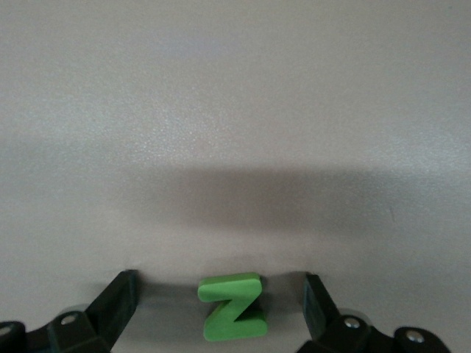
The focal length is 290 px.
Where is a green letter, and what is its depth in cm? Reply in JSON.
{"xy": [229, 323], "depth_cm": 14.0}
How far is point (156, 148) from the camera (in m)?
0.142
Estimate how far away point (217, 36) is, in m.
0.140
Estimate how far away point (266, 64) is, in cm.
14.0
